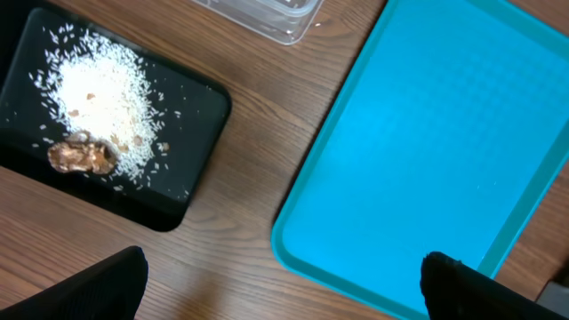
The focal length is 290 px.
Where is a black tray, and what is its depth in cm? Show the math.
Position in the image: (153, 205)
Edge pixels: (59, 189), (123, 39)
Size in pixels = √((123 − 59)² + (189 − 39)²) = 163 px
Physical size ≈ 19.3 cm
Depth = focal length × physical size ÷ size in pixels = 290 × 19.3 ÷ 163 = 34.3 cm
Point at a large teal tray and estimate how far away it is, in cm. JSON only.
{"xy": [437, 156], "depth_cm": 37.8}
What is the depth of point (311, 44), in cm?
35.1
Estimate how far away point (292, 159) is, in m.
0.371
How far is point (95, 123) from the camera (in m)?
0.341
